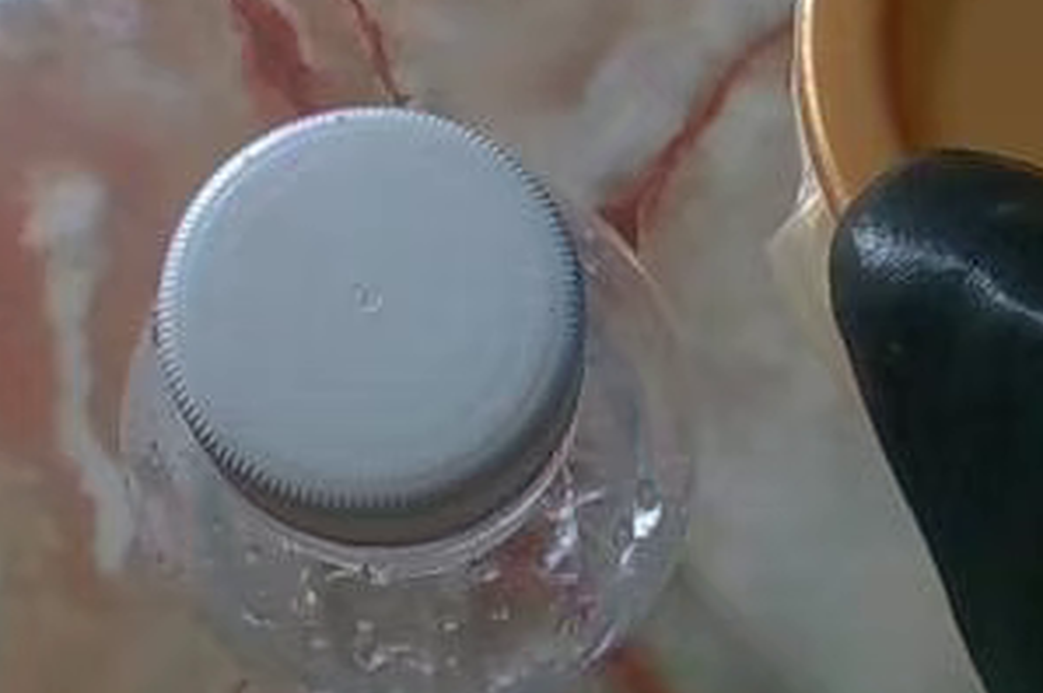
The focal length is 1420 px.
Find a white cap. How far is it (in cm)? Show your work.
Pixel: (372, 292)
Edges: (369, 110), (369, 540)
Apparent size = 540 - 110 = 430 px
Physical size: about 2.8 cm
Depth = focal length * physical size / apparent size = 1420 * 2.8 / 430 = 9.2 cm
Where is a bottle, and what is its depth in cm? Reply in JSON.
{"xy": [411, 477], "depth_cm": 8.5}
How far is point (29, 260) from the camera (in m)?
0.25
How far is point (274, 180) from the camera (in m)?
0.10
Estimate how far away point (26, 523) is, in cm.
22.3
